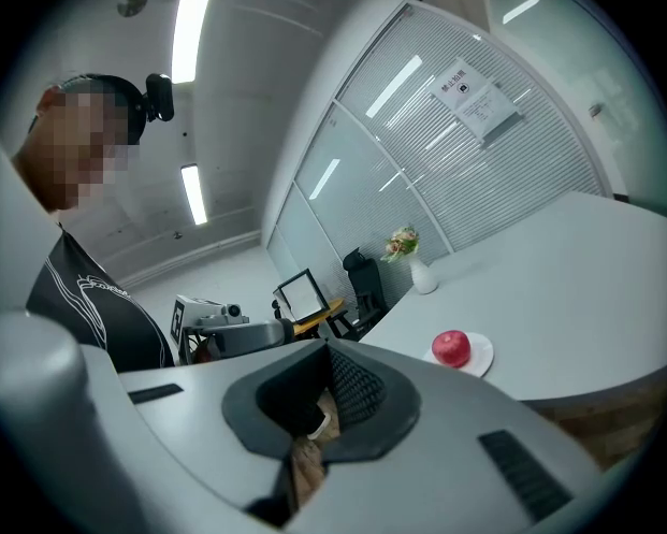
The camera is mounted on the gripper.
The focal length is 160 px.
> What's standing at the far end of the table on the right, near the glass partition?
It's a white vase with flowers in it.
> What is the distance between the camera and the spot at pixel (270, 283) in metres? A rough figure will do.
Approx. 3.7 meters
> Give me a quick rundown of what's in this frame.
A wide-angle view of an office-like room with a white table holding a few items, a person in a dark shirt on the left, and a glass partition with blinds behind.
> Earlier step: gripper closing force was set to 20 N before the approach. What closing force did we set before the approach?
The closing force was set to 20 N.
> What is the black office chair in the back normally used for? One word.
Sitting
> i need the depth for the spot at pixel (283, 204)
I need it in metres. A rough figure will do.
Approx. 2.5 meters
